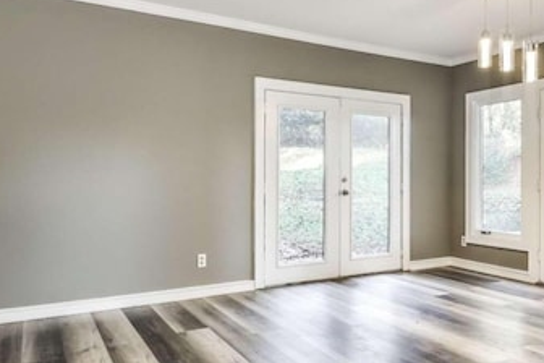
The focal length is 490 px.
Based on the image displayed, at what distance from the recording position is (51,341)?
3.63 meters

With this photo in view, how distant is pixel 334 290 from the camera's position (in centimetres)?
486

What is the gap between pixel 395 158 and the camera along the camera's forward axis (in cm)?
584

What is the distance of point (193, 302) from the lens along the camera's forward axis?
457 cm

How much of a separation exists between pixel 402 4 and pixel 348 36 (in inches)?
44.0

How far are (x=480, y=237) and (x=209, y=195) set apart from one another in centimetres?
330

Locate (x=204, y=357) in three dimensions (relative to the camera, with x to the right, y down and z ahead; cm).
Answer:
(-40, 111, 315)

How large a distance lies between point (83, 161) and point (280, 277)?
7.07 feet

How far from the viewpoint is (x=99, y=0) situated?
4.49 m

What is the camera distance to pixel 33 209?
13.9 ft

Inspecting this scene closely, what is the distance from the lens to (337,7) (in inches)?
176

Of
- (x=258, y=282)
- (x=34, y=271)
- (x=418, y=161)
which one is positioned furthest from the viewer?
(x=418, y=161)

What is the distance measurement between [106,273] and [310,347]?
6.81ft

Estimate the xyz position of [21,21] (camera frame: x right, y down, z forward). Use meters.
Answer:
(-1.91, -1.24, 4.28)

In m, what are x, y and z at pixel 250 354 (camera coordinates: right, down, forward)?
(-0.12, 1.11, 3.16)

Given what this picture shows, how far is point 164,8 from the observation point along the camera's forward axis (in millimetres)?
4689

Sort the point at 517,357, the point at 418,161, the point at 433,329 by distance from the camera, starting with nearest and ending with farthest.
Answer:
the point at 517,357
the point at 433,329
the point at 418,161

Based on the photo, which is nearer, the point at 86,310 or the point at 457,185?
the point at 86,310

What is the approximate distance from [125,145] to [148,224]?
721 mm

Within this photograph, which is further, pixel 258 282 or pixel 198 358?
pixel 258 282

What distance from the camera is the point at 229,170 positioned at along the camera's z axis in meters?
4.95

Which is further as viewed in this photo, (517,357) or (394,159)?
(394,159)

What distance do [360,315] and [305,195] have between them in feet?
5.51
